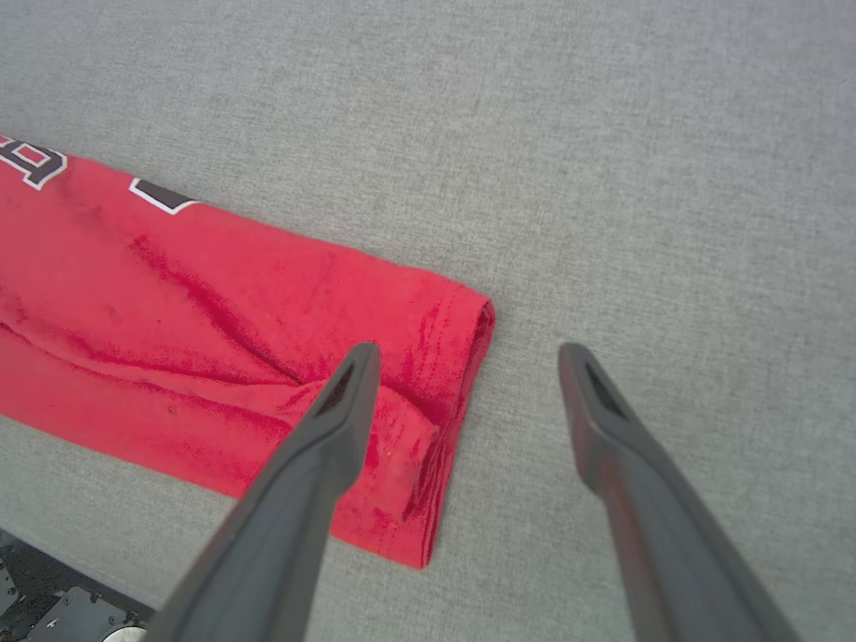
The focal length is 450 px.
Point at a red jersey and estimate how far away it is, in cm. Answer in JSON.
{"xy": [150, 307], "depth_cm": 19.5}
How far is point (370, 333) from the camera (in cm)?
17.5
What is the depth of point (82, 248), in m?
0.204
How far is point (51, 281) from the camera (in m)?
0.207
